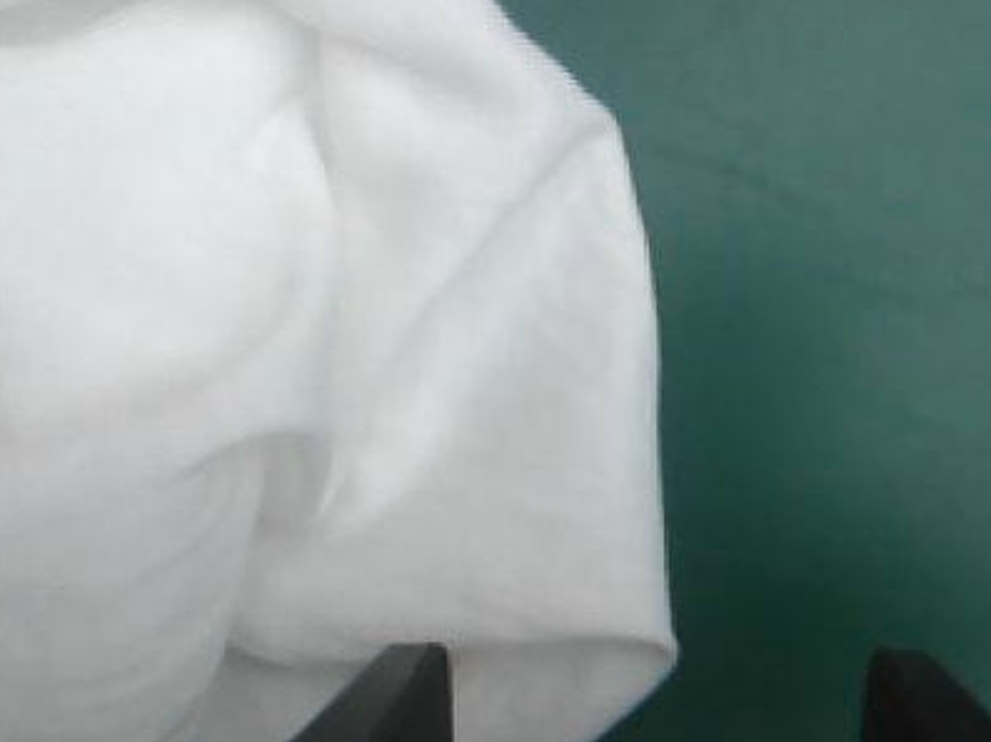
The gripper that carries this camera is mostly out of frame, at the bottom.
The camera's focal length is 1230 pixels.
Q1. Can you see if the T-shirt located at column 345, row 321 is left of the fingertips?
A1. yes

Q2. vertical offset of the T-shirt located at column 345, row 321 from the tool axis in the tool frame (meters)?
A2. To line the gripper up with the T-shirt located at column 345, row 321 in its own frame, it must move 0.033 metres up.

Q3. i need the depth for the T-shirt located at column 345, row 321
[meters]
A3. The estimated depth of the T-shirt located at column 345, row 321 from the camera is 0.140 metres.

